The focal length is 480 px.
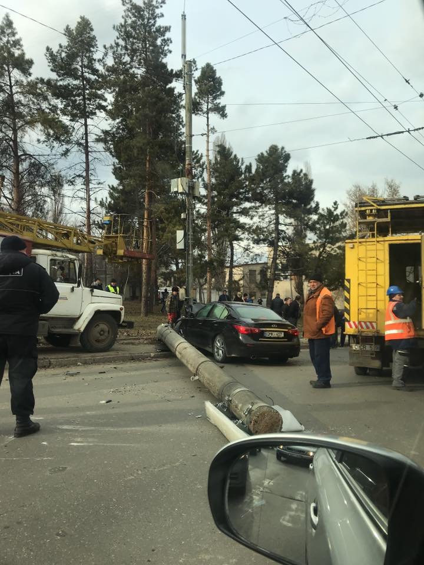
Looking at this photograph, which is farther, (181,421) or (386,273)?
(386,273)

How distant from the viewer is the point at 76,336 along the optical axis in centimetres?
1202

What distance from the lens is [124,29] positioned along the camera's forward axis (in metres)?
27.0

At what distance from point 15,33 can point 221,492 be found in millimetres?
29183

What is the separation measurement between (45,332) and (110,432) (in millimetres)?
6040

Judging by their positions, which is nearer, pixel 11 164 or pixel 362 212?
pixel 362 212

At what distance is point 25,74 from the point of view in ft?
82.2

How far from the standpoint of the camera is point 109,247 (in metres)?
15.4

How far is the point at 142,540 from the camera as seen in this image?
2982 mm

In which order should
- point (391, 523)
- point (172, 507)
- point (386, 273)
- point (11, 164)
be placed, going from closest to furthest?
point (391, 523) → point (172, 507) → point (386, 273) → point (11, 164)

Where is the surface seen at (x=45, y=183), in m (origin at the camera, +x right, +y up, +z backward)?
(-8.96, 5.32, -25.61)

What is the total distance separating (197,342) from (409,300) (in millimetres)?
5257

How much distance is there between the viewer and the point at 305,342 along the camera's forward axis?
53.8 ft

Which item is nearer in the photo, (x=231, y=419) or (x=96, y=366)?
(x=231, y=419)

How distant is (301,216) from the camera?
124 ft

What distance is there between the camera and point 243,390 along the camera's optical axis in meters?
5.58

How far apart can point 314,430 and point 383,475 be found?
4.49 meters

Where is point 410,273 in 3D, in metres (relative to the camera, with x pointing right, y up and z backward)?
(4.63, 0.20, -11.16)

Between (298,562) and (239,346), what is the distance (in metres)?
9.11

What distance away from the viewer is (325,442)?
55.7 inches

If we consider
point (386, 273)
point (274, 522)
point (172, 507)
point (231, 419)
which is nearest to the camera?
point (274, 522)

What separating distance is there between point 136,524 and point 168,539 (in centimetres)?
30

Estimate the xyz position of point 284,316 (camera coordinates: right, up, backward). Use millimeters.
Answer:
(2638, -1228, -17312)
